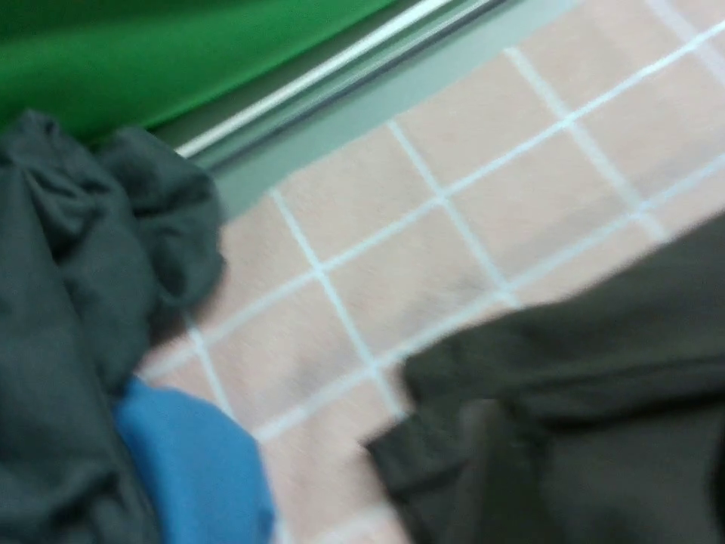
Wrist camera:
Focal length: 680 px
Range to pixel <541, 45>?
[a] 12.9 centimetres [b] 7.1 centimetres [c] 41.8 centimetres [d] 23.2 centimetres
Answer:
[d] 23.2 centimetres
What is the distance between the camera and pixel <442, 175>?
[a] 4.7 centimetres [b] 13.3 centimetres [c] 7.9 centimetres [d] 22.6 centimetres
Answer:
[d] 22.6 centimetres
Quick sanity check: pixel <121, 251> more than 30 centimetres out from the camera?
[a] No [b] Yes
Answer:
[a] No
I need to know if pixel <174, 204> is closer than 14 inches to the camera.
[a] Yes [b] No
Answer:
[a] Yes
